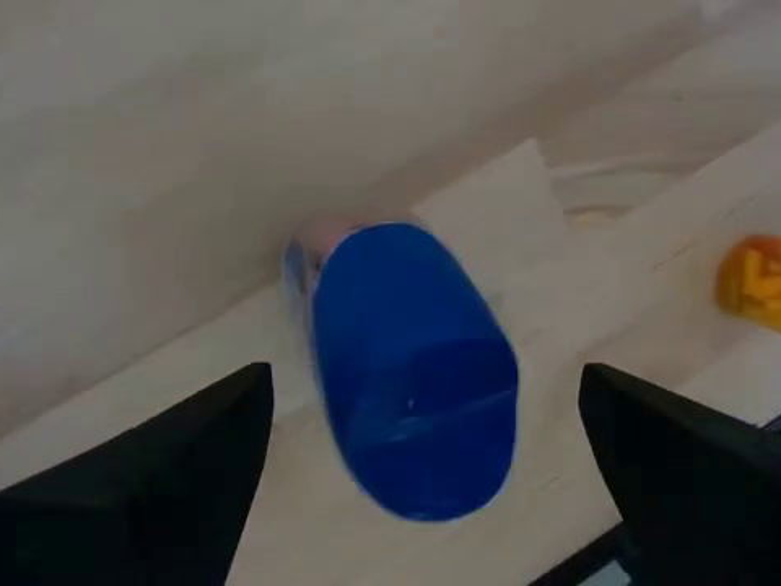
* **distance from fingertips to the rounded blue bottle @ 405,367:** 0.011 m
